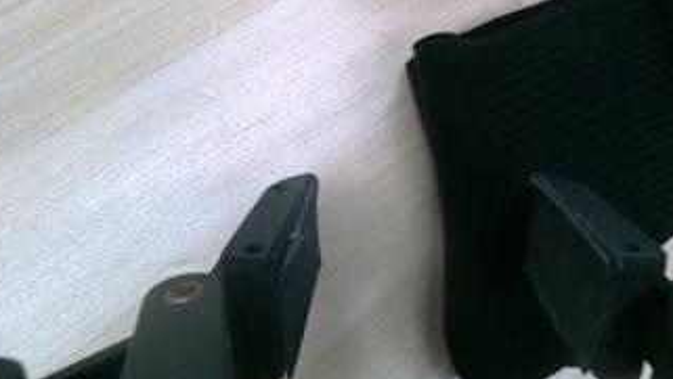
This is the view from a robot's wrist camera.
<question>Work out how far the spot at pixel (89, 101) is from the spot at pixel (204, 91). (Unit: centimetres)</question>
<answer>2.7 centimetres</answer>
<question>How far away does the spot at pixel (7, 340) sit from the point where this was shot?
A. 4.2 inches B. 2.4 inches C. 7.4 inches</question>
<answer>A</answer>
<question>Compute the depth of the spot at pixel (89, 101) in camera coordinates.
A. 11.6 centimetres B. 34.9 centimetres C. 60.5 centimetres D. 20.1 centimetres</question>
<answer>A</answer>
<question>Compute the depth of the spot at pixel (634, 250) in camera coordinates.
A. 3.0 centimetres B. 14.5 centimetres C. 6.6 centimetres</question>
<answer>C</answer>
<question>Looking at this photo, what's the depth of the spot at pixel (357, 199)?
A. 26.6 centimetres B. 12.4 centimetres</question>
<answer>B</answer>
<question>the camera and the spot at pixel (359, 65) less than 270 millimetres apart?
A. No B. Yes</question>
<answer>B</answer>
